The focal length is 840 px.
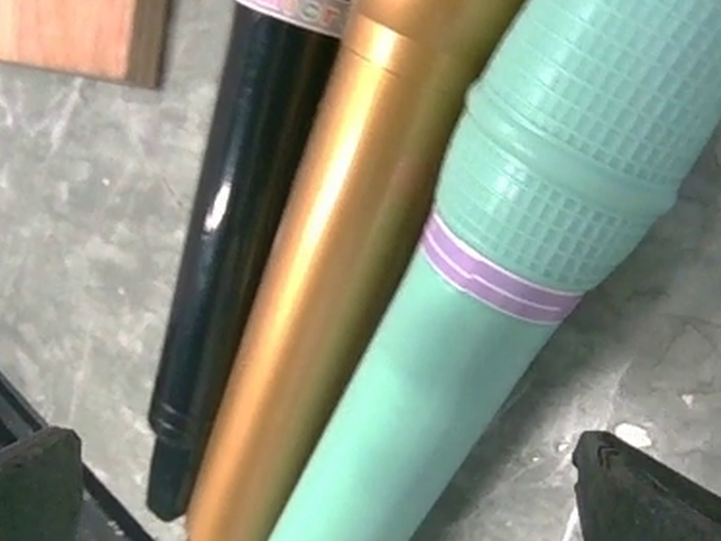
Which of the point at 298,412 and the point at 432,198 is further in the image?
the point at 298,412

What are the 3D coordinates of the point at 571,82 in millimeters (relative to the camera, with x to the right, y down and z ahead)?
(37, -33, 151)

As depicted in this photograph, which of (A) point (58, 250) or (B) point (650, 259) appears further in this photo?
(A) point (58, 250)

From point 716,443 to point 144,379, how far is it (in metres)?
0.215

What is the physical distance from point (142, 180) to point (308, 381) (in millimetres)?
139

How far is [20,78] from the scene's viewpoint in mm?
389

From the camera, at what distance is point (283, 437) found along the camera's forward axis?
0.223 meters

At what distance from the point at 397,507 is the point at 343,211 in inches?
2.87

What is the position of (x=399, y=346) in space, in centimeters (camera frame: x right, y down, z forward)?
(0.8, 1.7, 18.1)

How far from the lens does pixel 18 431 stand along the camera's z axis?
392 millimetres

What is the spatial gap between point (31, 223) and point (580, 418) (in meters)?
0.282

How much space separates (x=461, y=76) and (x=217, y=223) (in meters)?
0.084

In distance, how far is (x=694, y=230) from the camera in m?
0.176

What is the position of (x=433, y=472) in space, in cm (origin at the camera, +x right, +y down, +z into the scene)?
(1.8, 4.8, 19.7)

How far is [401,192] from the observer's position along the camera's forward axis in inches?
7.64

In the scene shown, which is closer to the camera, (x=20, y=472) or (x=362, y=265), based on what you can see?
(x=20, y=472)

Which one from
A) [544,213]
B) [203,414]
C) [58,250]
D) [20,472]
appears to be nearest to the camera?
[20,472]

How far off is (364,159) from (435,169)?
0.054 ft

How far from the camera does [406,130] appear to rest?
0.188 meters

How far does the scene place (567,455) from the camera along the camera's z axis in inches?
7.69

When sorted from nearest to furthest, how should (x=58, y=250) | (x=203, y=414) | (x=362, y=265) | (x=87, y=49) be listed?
(x=362, y=265) < (x=203, y=414) < (x=87, y=49) < (x=58, y=250)

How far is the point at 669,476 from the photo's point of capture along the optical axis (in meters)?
0.117

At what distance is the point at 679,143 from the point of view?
5.96 inches
